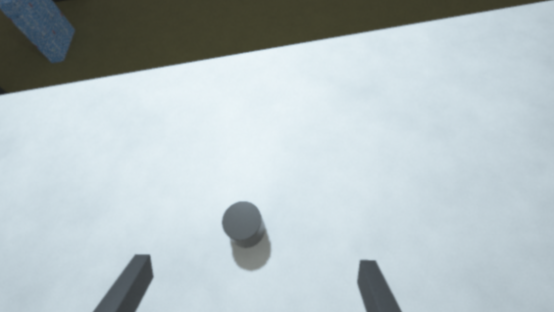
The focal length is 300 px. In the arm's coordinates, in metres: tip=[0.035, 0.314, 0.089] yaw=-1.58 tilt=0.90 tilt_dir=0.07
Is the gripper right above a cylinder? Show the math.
Cylinder: pixel (243, 224)
Going straight down, the gripper lands at: (283, 302)
Gap right in the picture: about -0.029 m
Gap up in the picture: about 0.052 m
Picture right, in the arm's axes = (cos(yaw), sin(yaw)) = (cos(-1.58), sin(-1.58)) = (-0.009, -1.000)
Picture up, in the arm's axes = (-sin(yaw), cos(yaw)) = (1.000, -0.009)
Move = gap right * picture right + gap up * picture up = -0.029 * (-0.009, -1.000) + 0.052 * (1.000, -0.009) = (0.052, 0.029) m
Goal = tip + move = (0.035, 0.314) + (0.052, 0.029) = (0.087, 0.343) m
Length of the move = sqrt(0.052^2 + 0.029^2) = 0.060 m
Lined up (within 0.02 m)? 0.060 >= 0.02, so no
